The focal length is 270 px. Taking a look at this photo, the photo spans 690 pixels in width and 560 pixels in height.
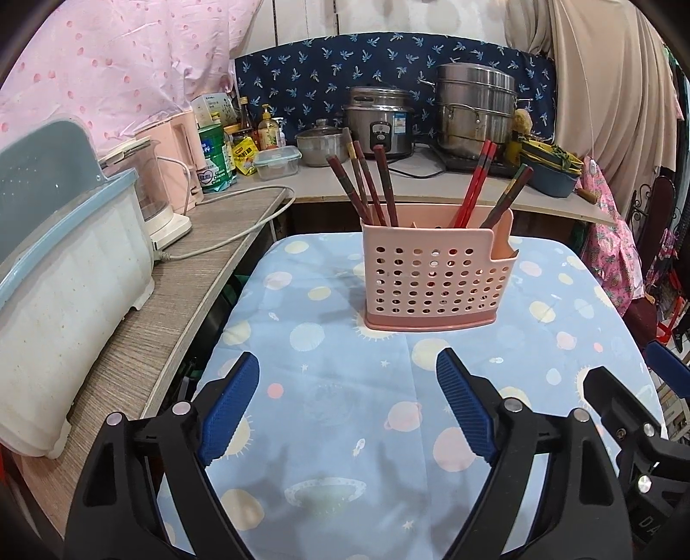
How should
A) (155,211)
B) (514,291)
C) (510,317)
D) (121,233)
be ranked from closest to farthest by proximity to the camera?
1. (121,233)
2. (510,317)
3. (514,291)
4. (155,211)

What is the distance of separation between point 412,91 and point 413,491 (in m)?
1.228

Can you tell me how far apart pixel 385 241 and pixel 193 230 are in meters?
0.413

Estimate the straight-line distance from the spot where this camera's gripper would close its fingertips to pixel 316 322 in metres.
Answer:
0.229

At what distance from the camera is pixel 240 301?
0.398 m

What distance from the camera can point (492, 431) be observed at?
61 mm

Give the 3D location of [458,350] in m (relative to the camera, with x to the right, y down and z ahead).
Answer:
(0.138, 0.088, 0.299)

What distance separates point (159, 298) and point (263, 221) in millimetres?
223

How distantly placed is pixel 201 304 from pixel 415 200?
0.507 meters

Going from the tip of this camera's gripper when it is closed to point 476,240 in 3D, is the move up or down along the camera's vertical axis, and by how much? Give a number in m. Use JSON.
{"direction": "up", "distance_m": 0.074}

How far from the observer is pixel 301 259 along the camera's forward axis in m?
0.474

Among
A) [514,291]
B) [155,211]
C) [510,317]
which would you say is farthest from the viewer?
[155,211]

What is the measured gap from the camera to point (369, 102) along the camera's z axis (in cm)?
72.1

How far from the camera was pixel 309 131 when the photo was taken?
0.779 meters

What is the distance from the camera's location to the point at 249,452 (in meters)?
0.216

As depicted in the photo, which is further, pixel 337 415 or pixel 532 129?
pixel 532 129

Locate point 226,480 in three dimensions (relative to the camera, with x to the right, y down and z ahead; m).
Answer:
(-0.121, 0.204, 0.190)

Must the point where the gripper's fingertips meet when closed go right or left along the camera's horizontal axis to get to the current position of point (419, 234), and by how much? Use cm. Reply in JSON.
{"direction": "right", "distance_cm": 7.1}

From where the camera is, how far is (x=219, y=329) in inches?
15.07

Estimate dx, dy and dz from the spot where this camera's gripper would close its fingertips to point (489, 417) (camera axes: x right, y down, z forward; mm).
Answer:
(45, 8, -65)

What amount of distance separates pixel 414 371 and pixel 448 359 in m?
0.195

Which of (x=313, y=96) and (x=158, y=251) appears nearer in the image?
(x=158, y=251)

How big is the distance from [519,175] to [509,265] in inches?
4.28

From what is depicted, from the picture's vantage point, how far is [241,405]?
0.279 ft

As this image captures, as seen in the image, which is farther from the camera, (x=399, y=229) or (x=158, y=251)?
(x=158, y=251)

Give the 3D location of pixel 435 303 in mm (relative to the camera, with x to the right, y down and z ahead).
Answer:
(107, 28, 303)

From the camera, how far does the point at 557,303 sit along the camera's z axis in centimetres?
33.1
